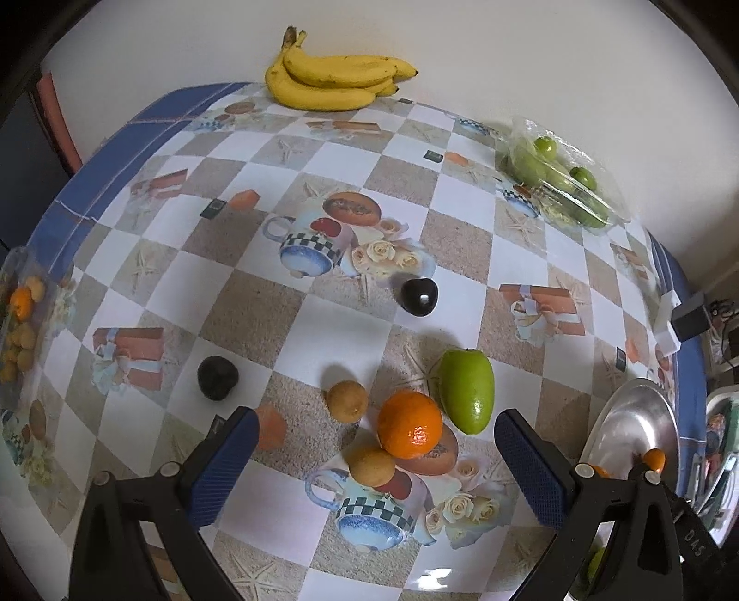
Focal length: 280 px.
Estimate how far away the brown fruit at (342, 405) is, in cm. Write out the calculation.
Physical size ≈ 2.5 cm
Edge pixels: (332, 416), (362, 386)
Size in pixels = √((362 - 332)² + (416 - 386)²) = 42 px
Depth = focal length · physical size / size in pixels = 280 · 2.5 / 42 = 16.7 cm
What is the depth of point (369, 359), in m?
0.192
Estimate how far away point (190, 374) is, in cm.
17.0
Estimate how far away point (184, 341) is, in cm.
17.8
